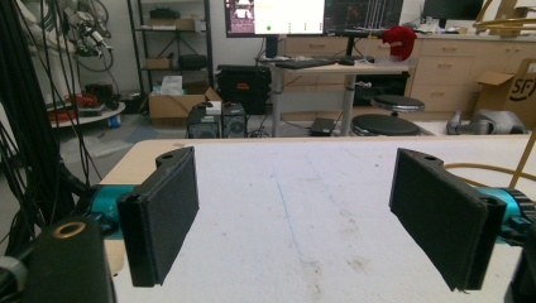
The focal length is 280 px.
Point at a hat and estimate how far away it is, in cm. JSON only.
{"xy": [398, 35], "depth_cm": 158.4}
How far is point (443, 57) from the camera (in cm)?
264.6
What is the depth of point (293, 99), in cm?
193.4
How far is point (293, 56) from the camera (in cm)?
250.4
